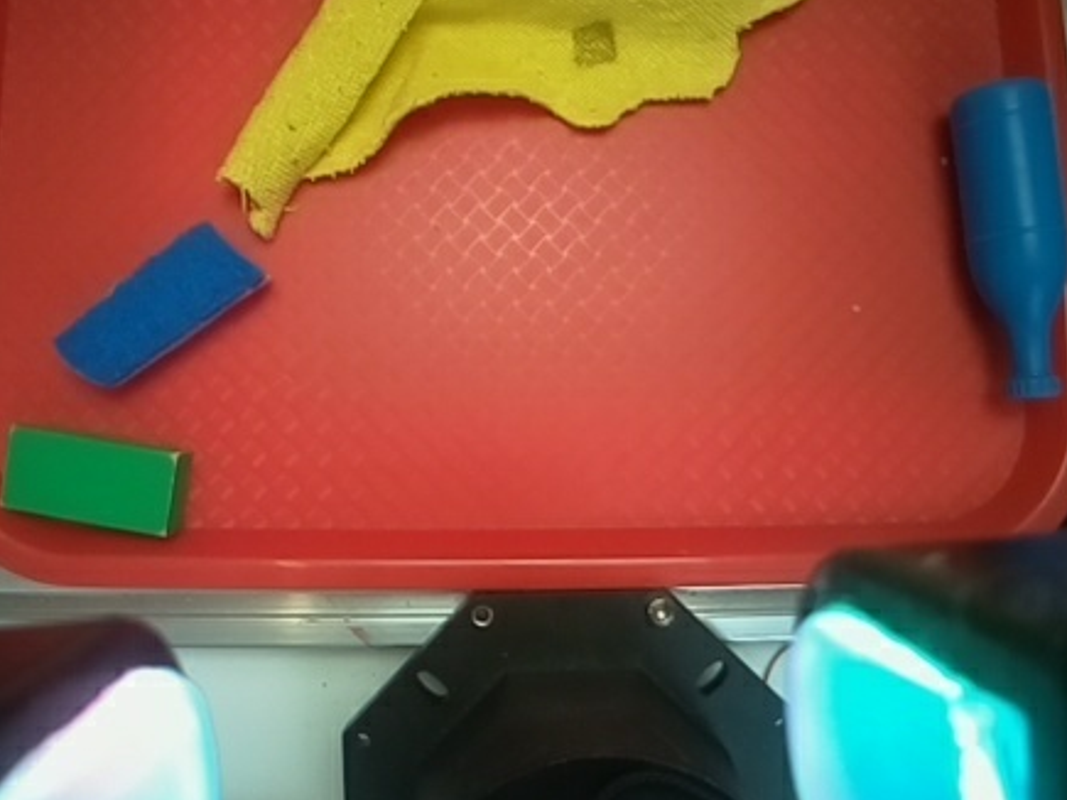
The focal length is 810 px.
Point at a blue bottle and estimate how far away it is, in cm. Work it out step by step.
Pixel: (1014, 226)
Edges: (997, 83), (1037, 399)
Apparent size = √((1037 − 997)² + (399 − 83)²) = 319 px
Actual size ≈ 12.1 cm
Distance = focal length × actual size ÷ apparent size = 810 × 12.1 ÷ 319 = 30.7 cm
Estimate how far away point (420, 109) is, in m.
0.32
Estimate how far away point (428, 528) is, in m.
0.31
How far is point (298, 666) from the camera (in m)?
0.31
